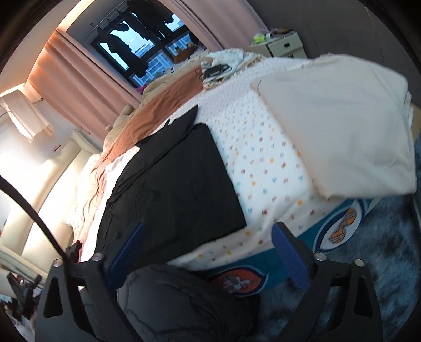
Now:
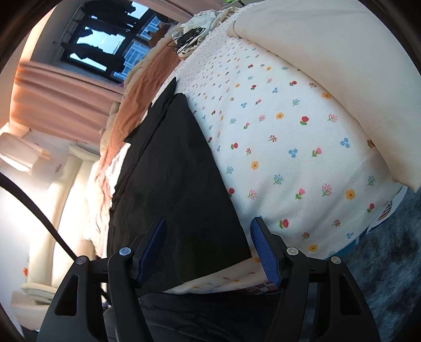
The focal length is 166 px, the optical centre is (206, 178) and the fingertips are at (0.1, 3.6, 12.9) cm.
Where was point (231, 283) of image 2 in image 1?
[224, 255]
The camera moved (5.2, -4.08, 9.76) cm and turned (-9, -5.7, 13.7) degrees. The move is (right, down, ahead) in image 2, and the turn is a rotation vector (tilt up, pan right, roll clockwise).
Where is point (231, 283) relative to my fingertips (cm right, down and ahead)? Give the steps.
Same point in image 1: (224, 255)
Lens distortion: too large to triangulate
Depth ≈ 13.5 cm
Right of the camera ≈ 2.4 cm
Down from the camera ≈ 10.1 cm
From the fingertips = (right, down, depth) − fingertips = (2.4, 10.1, 13.5) − (0.1, 3.6, 12.9) = (2.3, 6.5, 0.6) cm
Would closing now pinch that exact spot? no
